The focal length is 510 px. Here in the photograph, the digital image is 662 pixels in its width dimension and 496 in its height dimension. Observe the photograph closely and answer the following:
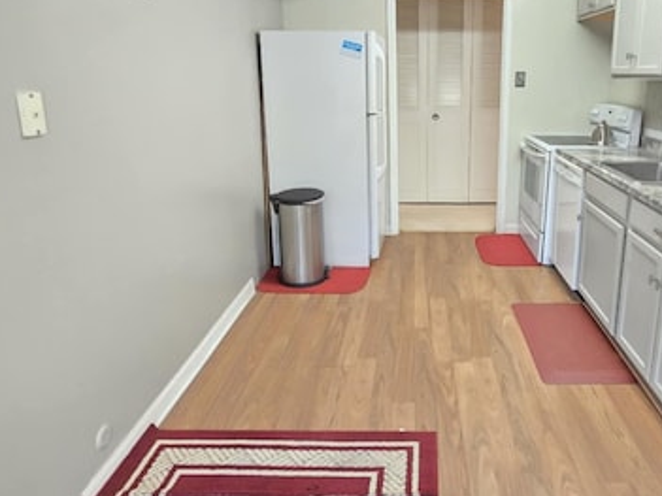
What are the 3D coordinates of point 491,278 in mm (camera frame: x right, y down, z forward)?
(1148, 210, 3460)

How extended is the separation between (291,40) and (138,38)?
5.08ft

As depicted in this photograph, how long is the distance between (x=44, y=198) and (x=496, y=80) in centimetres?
445

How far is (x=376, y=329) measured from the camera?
9.57 feet

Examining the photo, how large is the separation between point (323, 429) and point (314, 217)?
1643 mm

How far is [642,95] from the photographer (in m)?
3.22

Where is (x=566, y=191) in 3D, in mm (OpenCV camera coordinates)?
(1557, -369, 3087)

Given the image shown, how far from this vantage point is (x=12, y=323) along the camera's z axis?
59.7 inches

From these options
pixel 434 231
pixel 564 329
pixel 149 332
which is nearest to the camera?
pixel 149 332

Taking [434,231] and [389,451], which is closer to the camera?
[389,451]

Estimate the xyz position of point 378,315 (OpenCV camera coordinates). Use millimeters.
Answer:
(311, 393, 3067)

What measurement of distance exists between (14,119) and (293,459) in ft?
4.63

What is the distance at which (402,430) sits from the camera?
6.88 ft

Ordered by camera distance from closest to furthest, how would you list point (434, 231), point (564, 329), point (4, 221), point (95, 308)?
1. point (4, 221)
2. point (95, 308)
3. point (564, 329)
4. point (434, 231)

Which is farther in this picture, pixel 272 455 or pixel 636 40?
pixel 636 40

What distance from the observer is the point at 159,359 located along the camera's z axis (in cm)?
233

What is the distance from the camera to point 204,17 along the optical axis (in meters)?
2.64

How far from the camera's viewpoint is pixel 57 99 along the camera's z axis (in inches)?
64.5

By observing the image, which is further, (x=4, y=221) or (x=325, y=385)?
(x=325, y=385)

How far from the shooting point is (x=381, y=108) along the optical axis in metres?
3.90

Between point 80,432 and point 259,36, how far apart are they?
8.41 feet

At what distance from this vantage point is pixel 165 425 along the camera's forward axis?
232cm

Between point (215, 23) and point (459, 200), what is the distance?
3.33 meters
